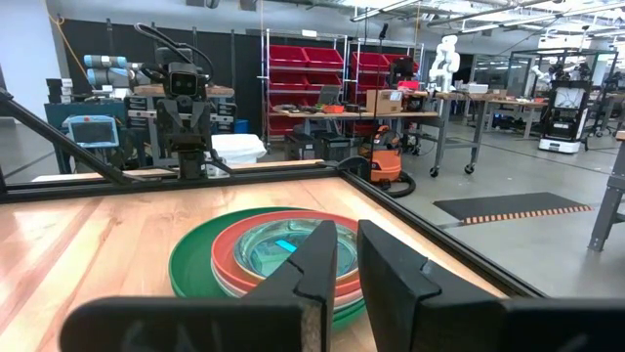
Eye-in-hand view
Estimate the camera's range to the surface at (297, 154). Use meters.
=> 3.04 m
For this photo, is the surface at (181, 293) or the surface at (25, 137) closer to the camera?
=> The surface at (181, 293)
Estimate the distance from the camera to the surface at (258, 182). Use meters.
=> 0.76 m
